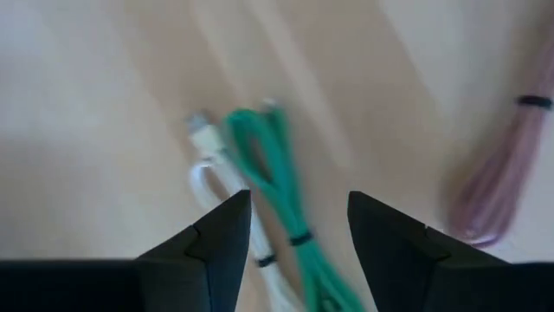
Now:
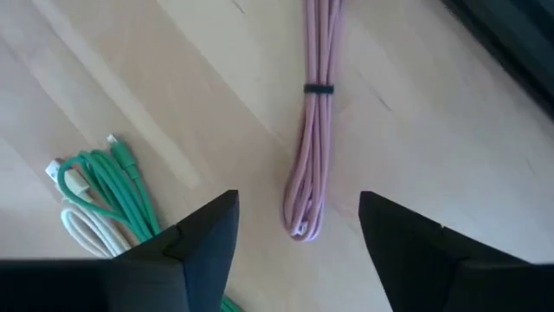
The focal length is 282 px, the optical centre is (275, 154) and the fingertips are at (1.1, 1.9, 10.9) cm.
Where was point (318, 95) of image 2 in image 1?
[538, 109]
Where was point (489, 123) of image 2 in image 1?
out of view
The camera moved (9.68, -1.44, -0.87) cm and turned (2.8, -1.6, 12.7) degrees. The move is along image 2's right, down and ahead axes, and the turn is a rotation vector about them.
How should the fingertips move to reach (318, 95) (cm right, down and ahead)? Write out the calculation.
In image 1: (538, 109)
Lens distortion: small
Corrected for the turn = (538, 109) rotated by (-2.8, 1.6, -12.7) degrees = (535, 64)
Parallax in x = 535 - 318 = 217 px
Pixels from centre = 535 - 275 = 260 px
Depth = (focal length * move right - pixels from centre * move ahead) / parallax = (282 * 9.68 - 260 * (-0.87)) / 217 = (2729.76 - (-226.2)) / 217 = 2955.96 / 217 = 13.6 cm
Right of the camera = (x - centre x) * depth / focal length = (318 - 275) * 13.6 / 282 = 2.1 cm
Down from the camera = (y - centre y) * depth / focal length = (95 - 154) * 13.6 / 282 = -2.8 cm
From the fingertips = (right, down, depth) - fingertips = (2.1, -2.8, 13.6) - (1.1, 1.9, 10.9) = (1.0, -4.7, 2.7) cm
Between the fingers? no
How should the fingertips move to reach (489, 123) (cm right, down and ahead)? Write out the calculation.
In image 1: out of view, so can't triangulate
Depth by eye: about 12.7 cm
Right of the camera = (x - centre x) * depth / focal length = (489 - 275) * 12.7 / 282 = 9.6 cm
Down from the camera = (y - centre y) * depth / focal length = (123 - 154) * 12.7 / 282 = -1.4 cm
From the fingertips = (right, down, depth) - fingertips = (9.6, -1.4, 12.7) - (1.1, 1.9, 10.9) = (8.5, -3.3, 1.8) cm
Between the fingers? no
